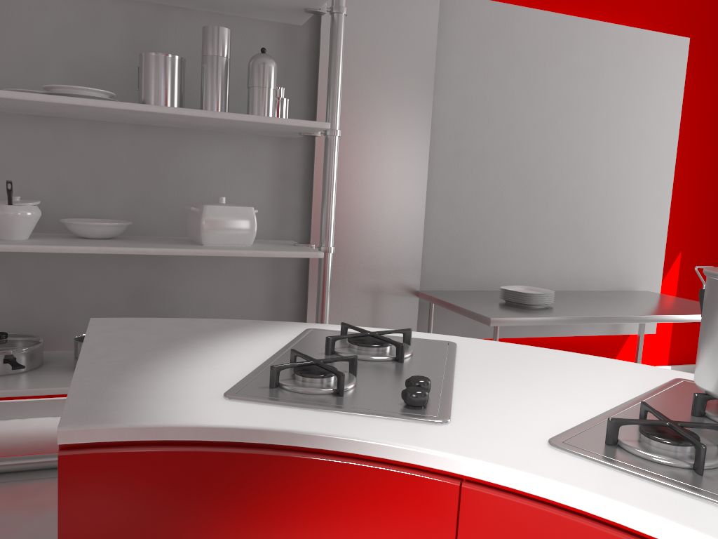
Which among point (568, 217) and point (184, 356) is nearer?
point (184, 356)

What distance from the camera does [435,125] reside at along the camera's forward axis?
3218 millimetres

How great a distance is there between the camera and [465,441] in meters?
0.72

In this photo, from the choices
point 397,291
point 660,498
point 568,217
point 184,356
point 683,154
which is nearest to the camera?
point 660,498

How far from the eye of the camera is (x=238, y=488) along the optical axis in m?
0.74

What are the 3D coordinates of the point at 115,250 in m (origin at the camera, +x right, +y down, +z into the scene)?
(-0.87, -0.07, 2.23)

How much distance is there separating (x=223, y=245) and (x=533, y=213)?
72.1 inches

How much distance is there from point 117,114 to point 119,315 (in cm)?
94

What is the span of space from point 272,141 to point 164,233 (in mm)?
658

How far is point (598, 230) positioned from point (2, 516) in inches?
127

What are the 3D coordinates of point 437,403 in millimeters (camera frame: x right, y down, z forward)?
(106, 180, 839)

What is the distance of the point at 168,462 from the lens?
0.73m

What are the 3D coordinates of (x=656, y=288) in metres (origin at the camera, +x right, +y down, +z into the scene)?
(1.85, 0.12, 3.87)

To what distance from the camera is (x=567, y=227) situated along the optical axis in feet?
11.8

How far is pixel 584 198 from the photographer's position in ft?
11.8

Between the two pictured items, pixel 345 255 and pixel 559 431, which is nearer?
pixel 559 431

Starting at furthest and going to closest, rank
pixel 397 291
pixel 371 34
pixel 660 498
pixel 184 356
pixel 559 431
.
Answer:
pixel 397 291 → pixel 371 34 → pixel 184 356 → pixel 559 431 → pixel 660 498

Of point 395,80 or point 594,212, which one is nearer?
point 395,80

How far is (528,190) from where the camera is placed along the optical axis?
3462mm

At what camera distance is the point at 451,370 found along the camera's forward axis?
3.28ft

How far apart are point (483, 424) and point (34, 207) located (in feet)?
6.72

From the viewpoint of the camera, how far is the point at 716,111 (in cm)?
424

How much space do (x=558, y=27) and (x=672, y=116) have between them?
3.13 feet
